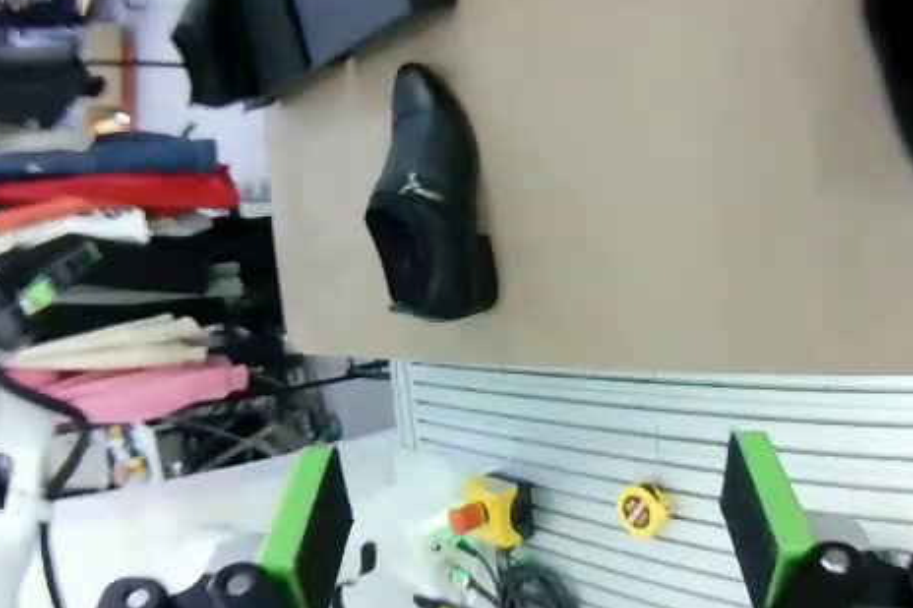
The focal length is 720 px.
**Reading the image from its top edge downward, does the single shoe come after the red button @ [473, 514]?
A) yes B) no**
B) no

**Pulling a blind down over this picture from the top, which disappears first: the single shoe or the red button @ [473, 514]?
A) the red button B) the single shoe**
B) the single shoe

